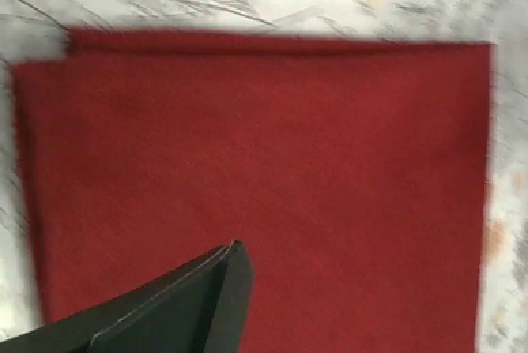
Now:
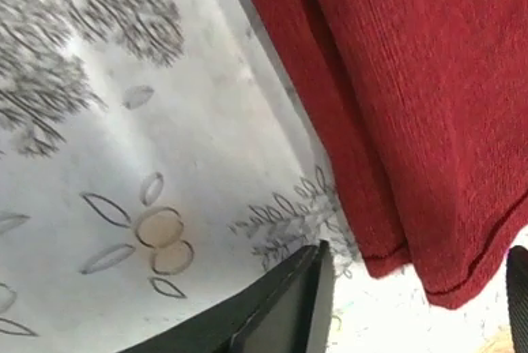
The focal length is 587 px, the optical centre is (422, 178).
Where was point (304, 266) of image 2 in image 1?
on the gripper
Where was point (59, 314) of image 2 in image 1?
out of view
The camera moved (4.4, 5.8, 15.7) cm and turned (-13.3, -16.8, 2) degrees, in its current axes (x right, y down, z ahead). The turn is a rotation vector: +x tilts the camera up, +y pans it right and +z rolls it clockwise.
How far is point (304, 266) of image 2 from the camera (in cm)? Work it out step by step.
In image 1: it moves with the camera, so can't triangulate
Depth by eye ≈ 12.3 cm
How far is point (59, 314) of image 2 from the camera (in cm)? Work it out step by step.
In image 1: out of view, so can't triangulate
Depth by eye ≈ 11.7 cm
